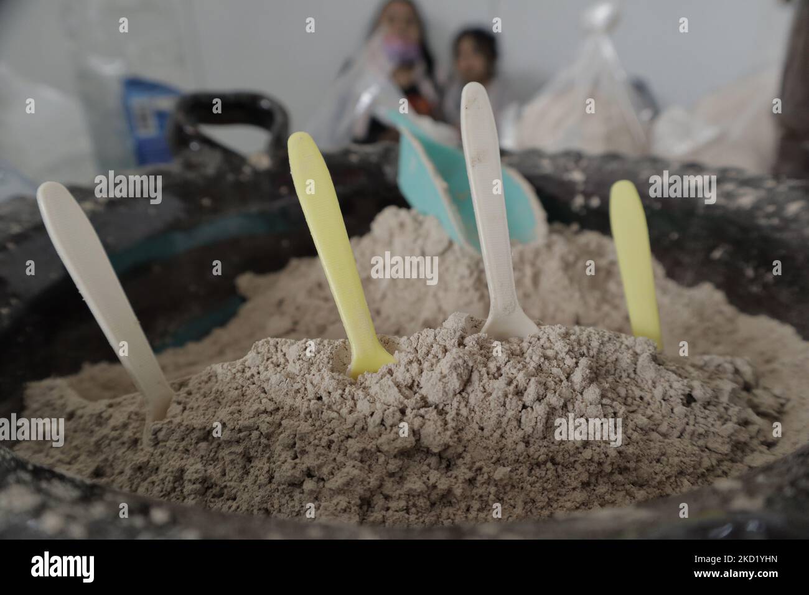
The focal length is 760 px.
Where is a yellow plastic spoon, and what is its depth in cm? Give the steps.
Position in the image: (336, 253)
Edges: (297, 132), (372, 370)
Size in the image = √((372 - 297)² + (370 - 132)²) = 250 px
True size ≈ 9.2 cm
Distance from the camera = focal length × true size / size in the image = 760 × 9.2 / 250 = 28.0 cm
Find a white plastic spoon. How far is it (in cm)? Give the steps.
Position in the image: (492, 214)
Edges: (470, 83), (509, 335)
Size in the image = √((509 - 470)² + (335 - 83)²) = 255 px
True size ≈ 9.6 cm
Distance from the camera = focal length × true size / size in the image = 760 × 9.6 / 255 = 28.6 cm
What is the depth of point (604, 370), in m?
0.28
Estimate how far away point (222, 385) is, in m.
0.28
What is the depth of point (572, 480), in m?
0.26
